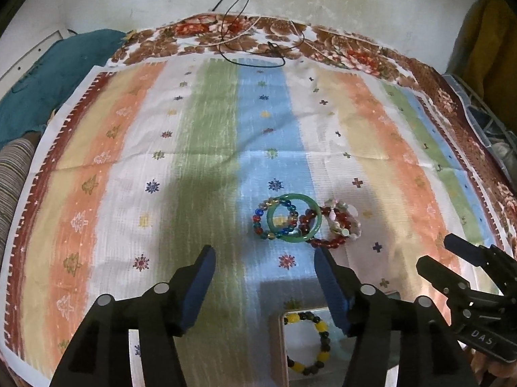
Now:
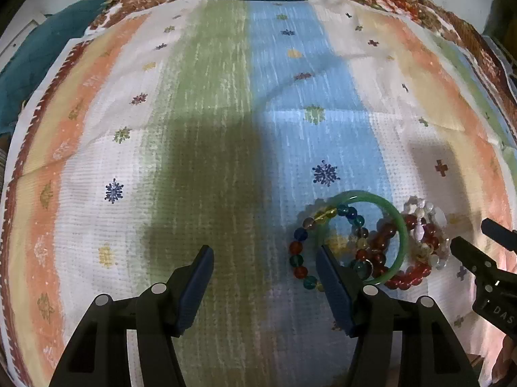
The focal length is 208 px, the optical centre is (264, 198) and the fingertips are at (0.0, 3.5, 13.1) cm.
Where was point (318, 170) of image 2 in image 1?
[271, 183]
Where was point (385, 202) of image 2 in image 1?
[309, 199]
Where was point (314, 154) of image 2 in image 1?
[270, 175]
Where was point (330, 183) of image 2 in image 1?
[278, 189]
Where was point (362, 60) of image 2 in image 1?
[309, 117]
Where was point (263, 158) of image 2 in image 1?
[241, 175]
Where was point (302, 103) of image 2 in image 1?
[265, 146]
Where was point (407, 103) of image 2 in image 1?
[337, 144]
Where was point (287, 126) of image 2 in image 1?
[255, 160]
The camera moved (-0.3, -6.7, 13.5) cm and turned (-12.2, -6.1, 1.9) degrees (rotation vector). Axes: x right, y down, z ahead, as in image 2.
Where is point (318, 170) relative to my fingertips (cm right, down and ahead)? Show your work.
Match in image 1: (271, 183)
Lens distortion: small
Without the rotation = (271, 183) rotated by (12.2, 6.1, -1.9) degrees = (293, 136)
Disparity in y = 136 - 170 = -34 px
Pixels from centre = 136 - 198 = -62 px
Depth = (focal length × move down - pixels from centre × move ahead) / disparity = (208 × (-6.7) - (-62) × 13.5) / (-34) = (-1393.6 - (-837)) / (-34) = -556.6 / (-34) = 16.4 cm
Right of the camera ≈ 4.4 cm
Down from the camera ≈ -2.3 cm
From the fingertips = (right, down, depth) - fingertips = (4.4, -2.3, 16.4) - (0.0, 3.5, 13.1) = (4.4, -5.8, 3.3) cm
Is that point where the fingertips would close? no
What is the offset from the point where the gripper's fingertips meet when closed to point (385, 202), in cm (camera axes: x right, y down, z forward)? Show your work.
Match in image 1: (309, 199)
Lens distortion: too large to triangulate
Estimated depth ≈ 14.7 cm
Right of the camera ≈ 9.7 cm
Down from the camera ≈ 0.3 cm
From the fingertips = (right, down, depth) - fingertips = (9.7, 0.3, 14.7) - (0.0, 3.5, 13.1) = (9.7, -3.2, 1.6) cm
Is that point where the fingertips would close? no
